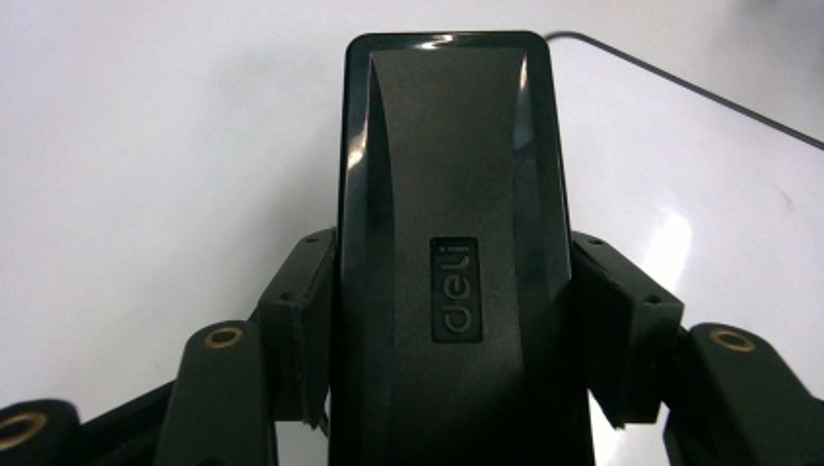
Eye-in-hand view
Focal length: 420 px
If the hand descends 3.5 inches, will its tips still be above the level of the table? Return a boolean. false
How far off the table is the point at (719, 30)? 0.0 inches
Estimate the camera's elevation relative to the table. 6.1 inches
